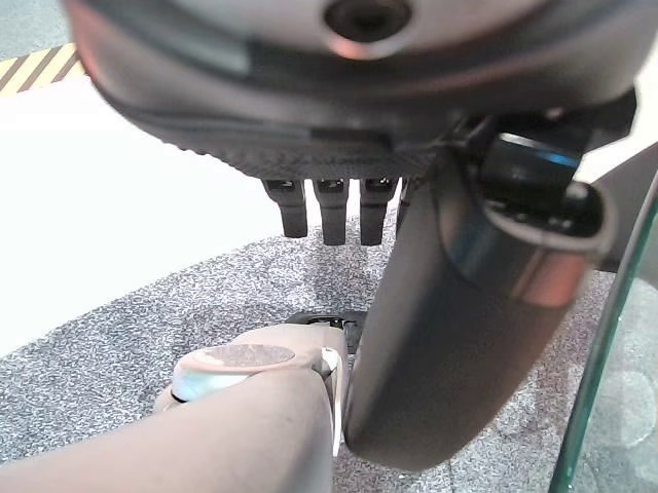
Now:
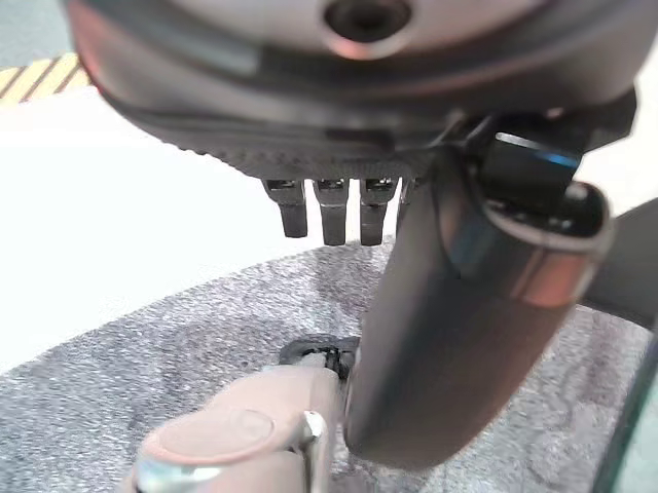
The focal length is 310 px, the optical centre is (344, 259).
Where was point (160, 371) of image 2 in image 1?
[169, 345]
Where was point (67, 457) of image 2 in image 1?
[78, 431]
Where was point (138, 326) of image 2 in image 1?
[145, 302]
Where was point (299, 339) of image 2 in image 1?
[303, 311]
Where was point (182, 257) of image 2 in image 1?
[186, 235]
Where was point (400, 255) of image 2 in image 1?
on the gripper
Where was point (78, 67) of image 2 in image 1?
[76, 58]
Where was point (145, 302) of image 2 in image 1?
[151, 279]
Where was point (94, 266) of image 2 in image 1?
[99, 246]
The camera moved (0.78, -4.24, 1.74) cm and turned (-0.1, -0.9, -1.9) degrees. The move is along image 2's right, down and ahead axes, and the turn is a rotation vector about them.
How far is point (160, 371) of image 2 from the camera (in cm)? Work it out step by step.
In image 1: (169, 345)
Lens distortion: small
Without the rotation = (169, 345) rotated by (0.1, 0.9, 1.9) degrees = (173, 338)
Parallax in y = 338 - 371 = -33 px
Pixels from centre = 338 - 259 = 79 px
Depth = (focal length * move down - pixels from centre * move ahead) / parallax = (310 * (-4.24) - 79 * 1.74) / (-33) = (-1314.4 - 137.46) / (-33) = -1451.86 / (-33) = 44.0 cm
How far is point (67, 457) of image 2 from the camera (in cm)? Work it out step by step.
In image 1: (78, 431)
Lens distortion: small
Without the rotation = (78, 431) rotated by (0.1, 0.9, 1.9) degrees = (81, 419)
Parallax in y = 419 - 457 = -38 px
Pixels from centre = 419 - 259 = 160 px
Depth = (focal length * move down - pixels from centre * move ahead) / parallax = (310 * (-4.24) - 160 * 1.74) / (-38) = (-1314.4 - 278.4) / (-38) = -1592.8 / (-38) = 41.9 cm
